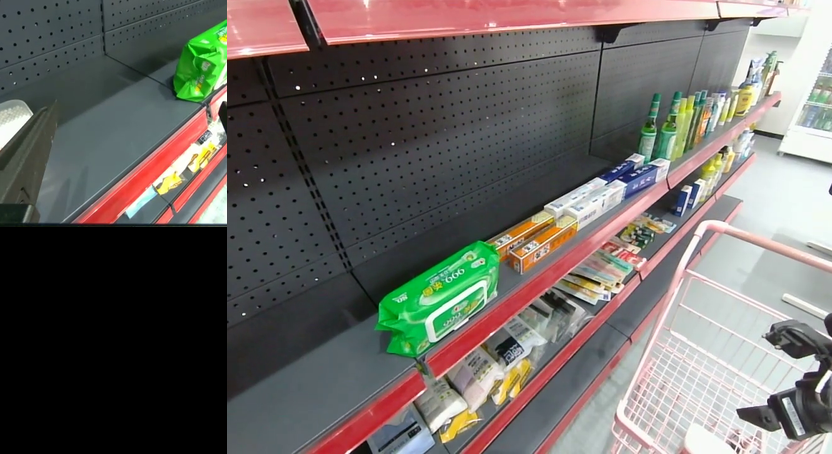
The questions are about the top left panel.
| distance the shelf at pixel (113, 120) to the spot at (158, 95) | 11.0 centimeters. |
| range to the shelf at pixel (113, 120) | 36.7 centimeters. |
| est. distance the spot at (197, 29) to the spot at (84, 15) | 38.0 centimeters. |
| foreground pick, the spot at (84, 15) vs the spot at (224, 146) | The spot at (84, 15). |
| the spot at (158, 95) vs the spot at (2, 168) nearer | The spot at (2, 168). |
| direct distance the spot at (63, 122)–the spot at (101, 128) | 7.1 centimeters. |
| camera depth of the spot at (101, 128) | 35.4 centimeters. |
| point-to-point distance the spot at (224, 146)–the spot at (2, 168) | 85.8 centimeters. |
